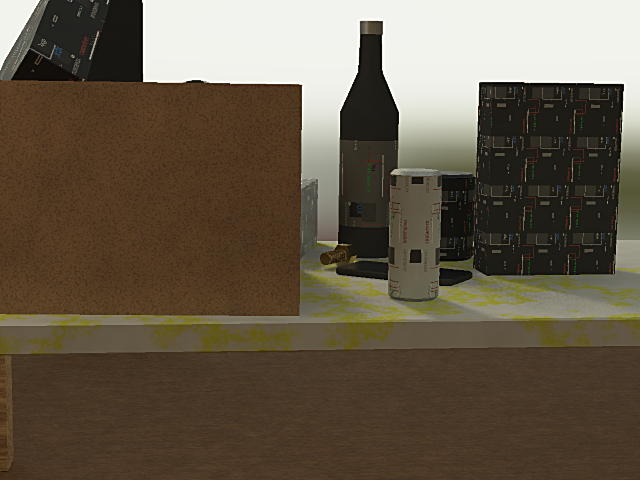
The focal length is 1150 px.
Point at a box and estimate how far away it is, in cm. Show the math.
Position in the image: (547, 178)
Edges: (545, 274), (551, 83)
Apparent span = sqrt((551 - 545)^2 + (274 - 83)^2) = 191 px
True span ≈ 22.4 cm
Depth = focal length * true span / apparent span = 1150 * 22.4 / 191 = 134.9 cm
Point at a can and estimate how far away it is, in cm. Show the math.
Position in the image: (414, 234)
Edges: (413, 301), (416, 168)
Apparent span = sqrt((416 - 413)^2 + (301 - 168)^2) = 133 px
True span ≈ 13.6 cm
Depth = focal length * true span / apparent span = 1150 * 13.6 / 133 = 117.6 cm
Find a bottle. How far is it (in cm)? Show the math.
Position in the image: (367, 151)
Edges: (340, 138), (397, 140)
Apparent span = sqrt((397 - 340)^2 + (140 - 138)^2) = 57 px
True span ≈ 7.3 cm
Depth = focal length * true span / apparent span = 1150 * 7.3 / 57 = 147.3 cm
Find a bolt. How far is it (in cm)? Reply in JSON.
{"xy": [339, 255], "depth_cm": 139.1}
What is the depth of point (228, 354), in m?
4.393
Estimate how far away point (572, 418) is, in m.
3.606
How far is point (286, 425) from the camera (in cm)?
349.1
